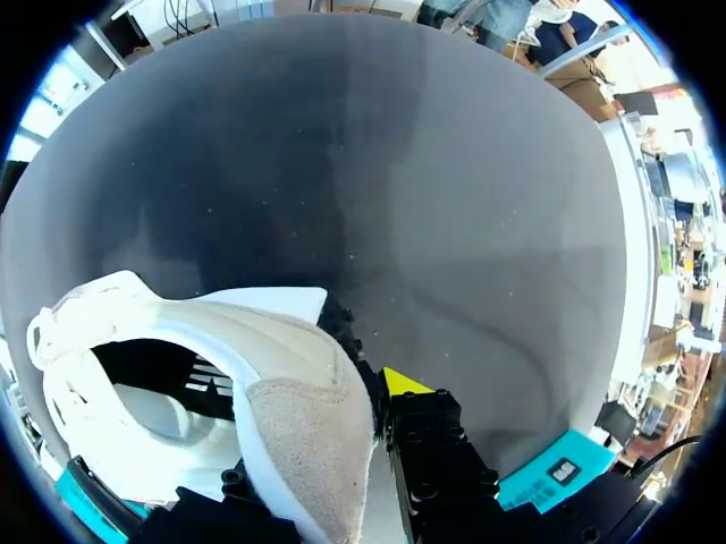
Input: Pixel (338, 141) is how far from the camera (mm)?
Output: 150 millimetres
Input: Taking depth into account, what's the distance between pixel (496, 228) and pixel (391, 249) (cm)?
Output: 10.1 centimetres
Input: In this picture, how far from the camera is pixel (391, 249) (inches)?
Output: 6.4 inches
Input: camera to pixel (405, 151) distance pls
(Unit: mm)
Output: 161 millimetres
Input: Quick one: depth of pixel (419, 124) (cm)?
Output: 16.2 centimetres
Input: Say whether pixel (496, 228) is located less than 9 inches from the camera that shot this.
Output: yes
